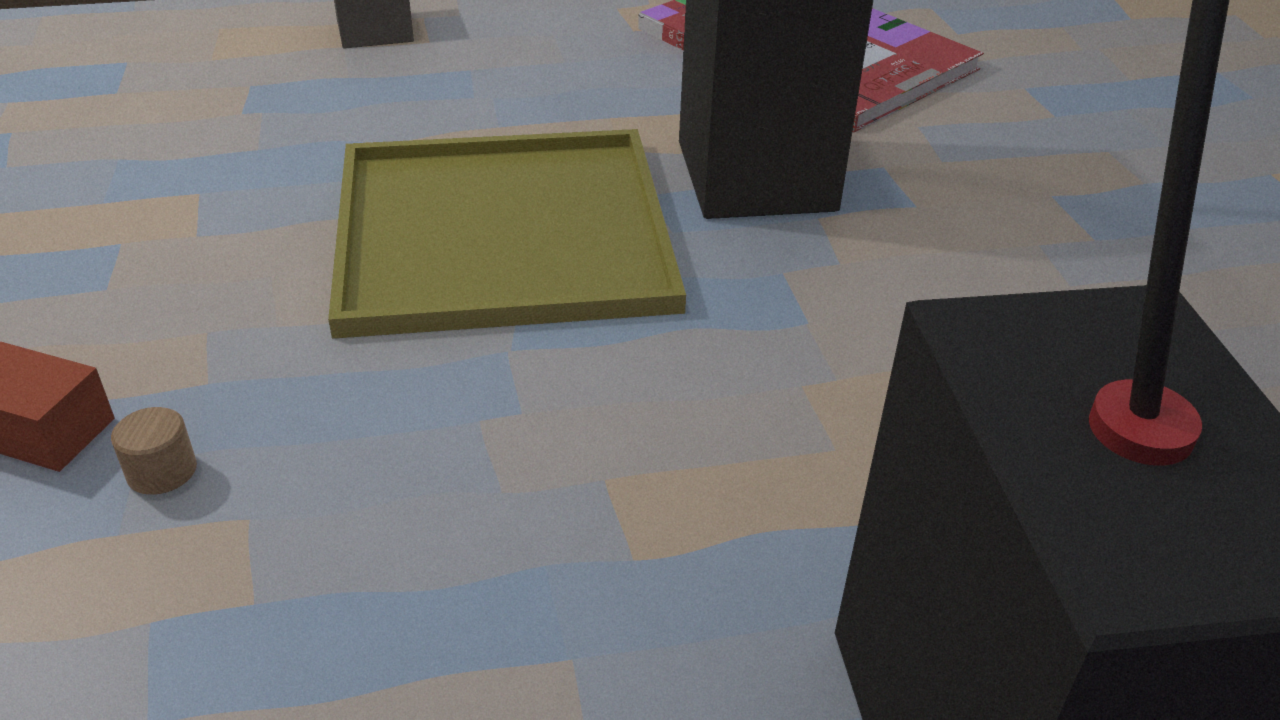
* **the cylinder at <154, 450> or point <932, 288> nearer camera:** The cylinder at <154, 450>
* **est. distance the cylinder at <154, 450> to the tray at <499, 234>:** 7.8 inches
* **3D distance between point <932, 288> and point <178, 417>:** 12.8 inches
